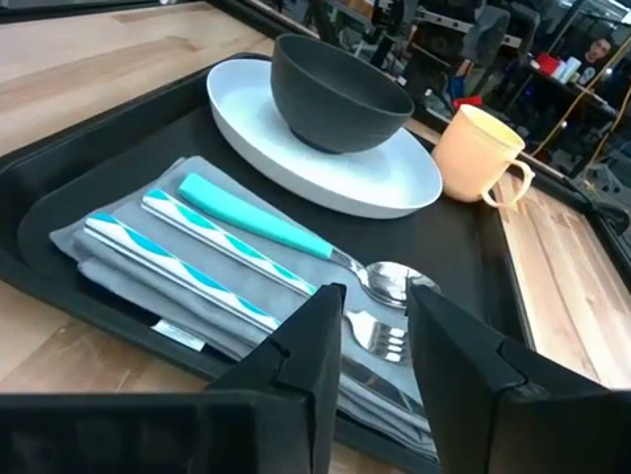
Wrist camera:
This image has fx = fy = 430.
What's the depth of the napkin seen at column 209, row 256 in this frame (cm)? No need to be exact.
Approximately 27 cm.
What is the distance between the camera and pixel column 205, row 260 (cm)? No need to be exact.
Approximately 27 cm.
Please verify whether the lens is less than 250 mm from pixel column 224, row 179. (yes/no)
No.
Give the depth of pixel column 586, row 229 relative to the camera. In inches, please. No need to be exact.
Approximately 26 in.
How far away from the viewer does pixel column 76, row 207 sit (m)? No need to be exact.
Approximately 0.26 m.
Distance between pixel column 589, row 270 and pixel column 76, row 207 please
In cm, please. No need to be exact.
Approximately 57 cm.
